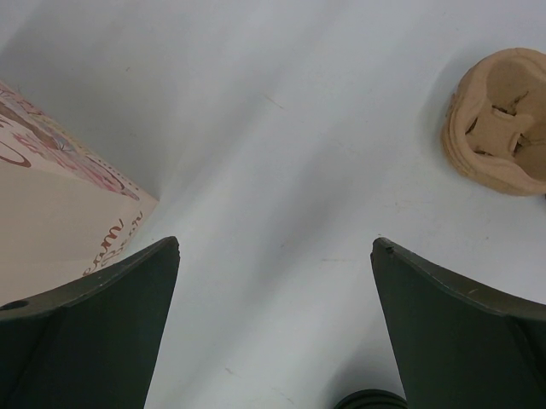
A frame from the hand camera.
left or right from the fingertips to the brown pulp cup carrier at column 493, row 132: Right.
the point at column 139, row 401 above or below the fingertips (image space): Below.
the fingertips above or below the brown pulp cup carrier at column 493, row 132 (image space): Below.
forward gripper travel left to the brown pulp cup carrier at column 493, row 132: 154 millimeters.
